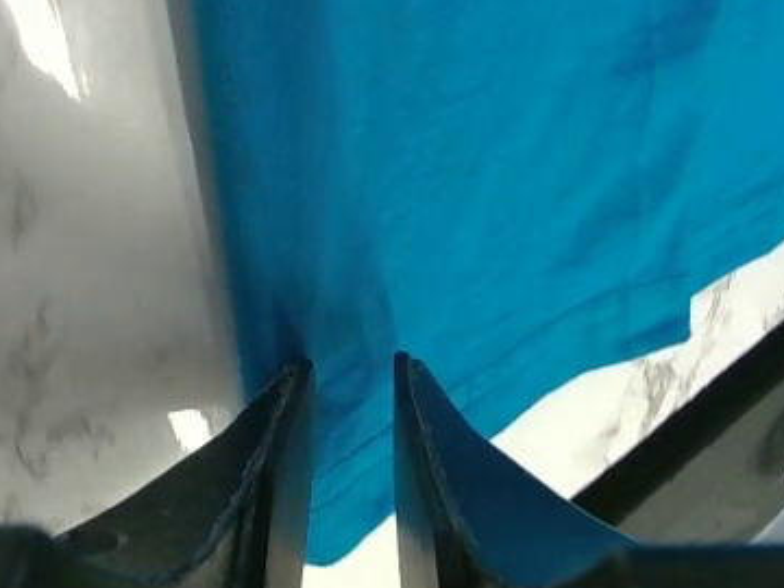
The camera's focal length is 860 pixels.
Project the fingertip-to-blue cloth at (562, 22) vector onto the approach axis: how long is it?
5.1 centimetres.

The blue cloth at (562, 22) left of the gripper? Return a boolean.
False

